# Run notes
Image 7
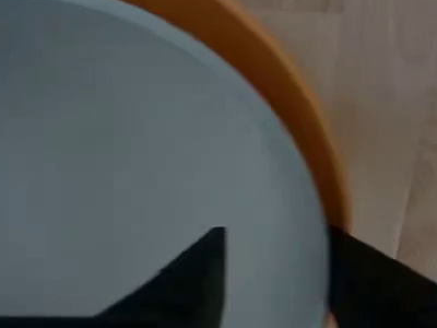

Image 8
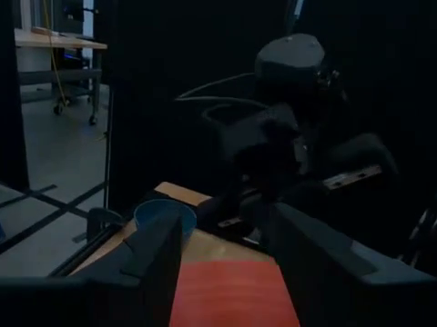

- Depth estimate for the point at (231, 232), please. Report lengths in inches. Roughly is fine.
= 13
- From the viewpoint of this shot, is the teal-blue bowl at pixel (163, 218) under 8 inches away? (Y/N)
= Y.
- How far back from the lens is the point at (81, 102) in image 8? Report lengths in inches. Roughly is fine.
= 174
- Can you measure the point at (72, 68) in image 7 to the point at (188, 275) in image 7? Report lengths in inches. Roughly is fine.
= 3
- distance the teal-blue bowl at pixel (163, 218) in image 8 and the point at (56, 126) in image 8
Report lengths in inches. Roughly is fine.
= 155
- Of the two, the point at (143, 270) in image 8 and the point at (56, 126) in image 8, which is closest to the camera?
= point at (143, 270) in image 8
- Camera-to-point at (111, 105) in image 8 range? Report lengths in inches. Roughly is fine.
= 64
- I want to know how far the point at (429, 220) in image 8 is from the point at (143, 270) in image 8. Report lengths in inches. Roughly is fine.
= 64
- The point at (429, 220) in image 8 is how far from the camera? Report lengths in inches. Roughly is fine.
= 54
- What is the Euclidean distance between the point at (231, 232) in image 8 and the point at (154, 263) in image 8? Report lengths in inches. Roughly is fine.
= 11
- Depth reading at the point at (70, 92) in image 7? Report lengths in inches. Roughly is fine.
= 5
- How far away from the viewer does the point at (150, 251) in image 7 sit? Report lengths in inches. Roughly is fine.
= 6
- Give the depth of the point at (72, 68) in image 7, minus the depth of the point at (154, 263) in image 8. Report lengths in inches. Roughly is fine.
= 2
